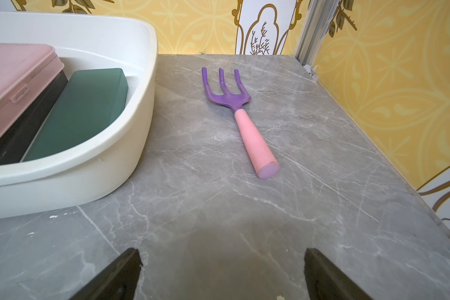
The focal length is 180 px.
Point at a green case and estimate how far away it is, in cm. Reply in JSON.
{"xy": [89, 105], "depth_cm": 21.7}
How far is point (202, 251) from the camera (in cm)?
15.6
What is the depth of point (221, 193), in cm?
19.1
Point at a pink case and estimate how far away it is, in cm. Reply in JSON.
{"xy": [9, 72], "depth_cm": 19.7}
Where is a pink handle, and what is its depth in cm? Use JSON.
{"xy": [265, 163], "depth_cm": 19.1}
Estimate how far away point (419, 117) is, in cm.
25.3
